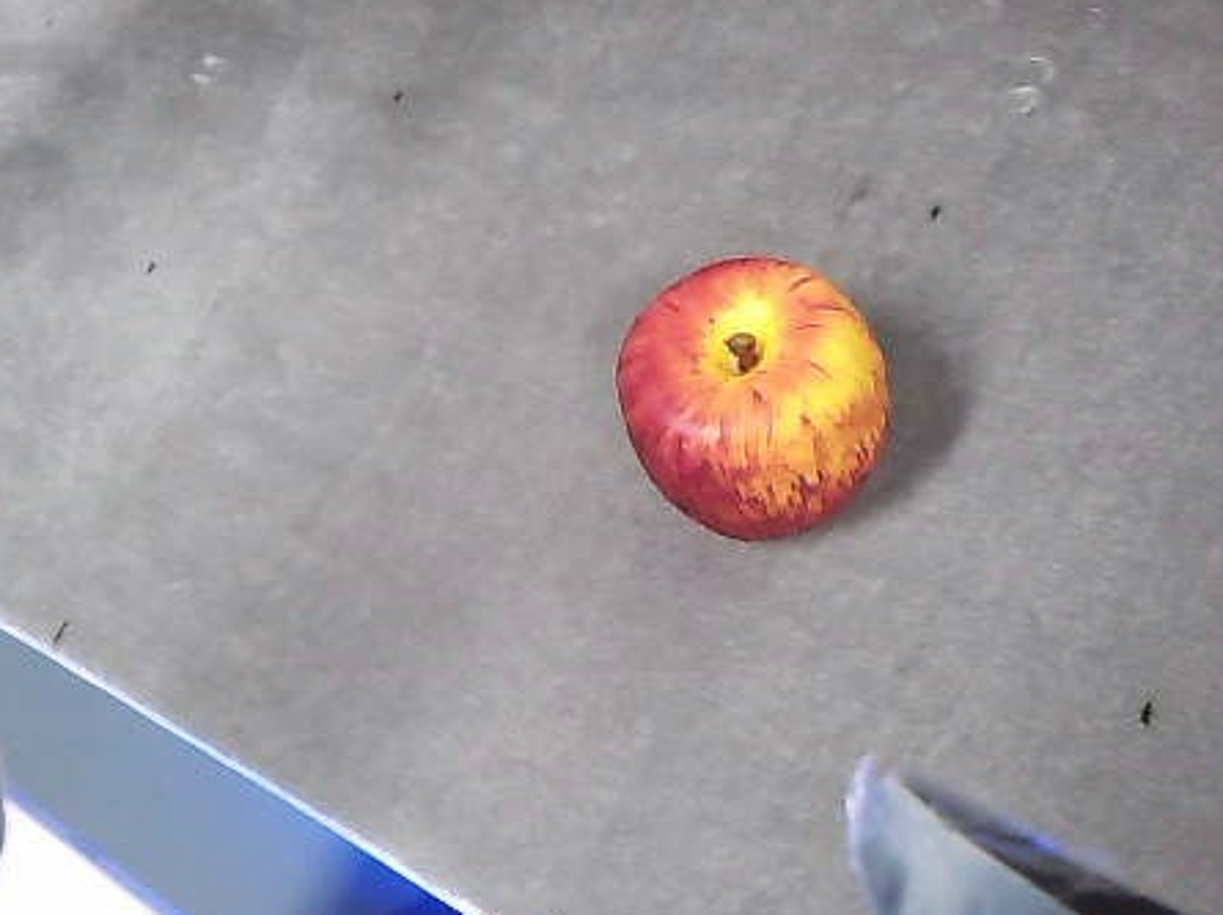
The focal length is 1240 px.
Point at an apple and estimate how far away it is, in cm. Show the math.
Location: (754, 397)
Opposite edges: (695, 272), (821, 523)
Span in the image = sqrt((821 - 695)^2 + (523 - 272)^2) = 281 px
Real span ≈ 7.6 cm
Depth = focal length * real span / span in the image = 1240 * 7.6 / 281 = 33.5 cm
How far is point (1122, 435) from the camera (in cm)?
33.8
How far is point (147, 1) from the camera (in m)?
0.578
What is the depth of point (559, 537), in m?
0.394
